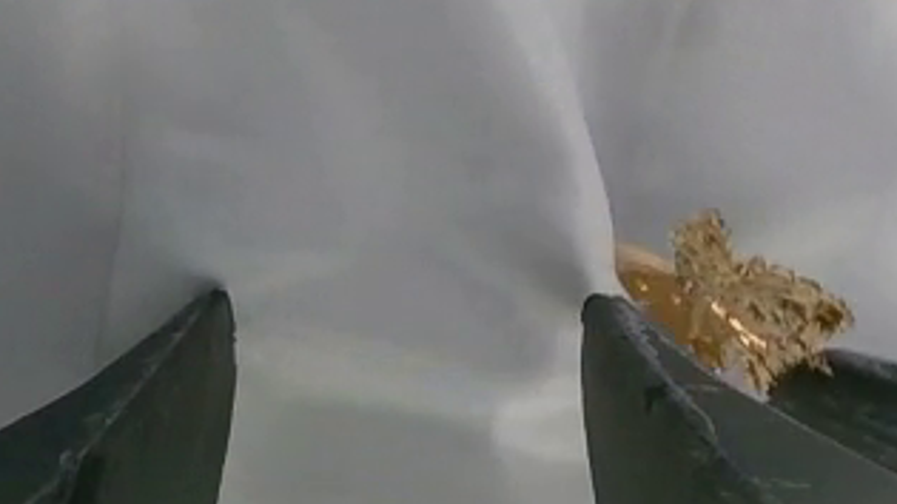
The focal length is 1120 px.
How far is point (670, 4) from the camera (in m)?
0.176
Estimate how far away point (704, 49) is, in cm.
18.1
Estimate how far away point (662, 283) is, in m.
0.165
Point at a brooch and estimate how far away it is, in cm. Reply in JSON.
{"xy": [741, 303], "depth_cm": 15.4}
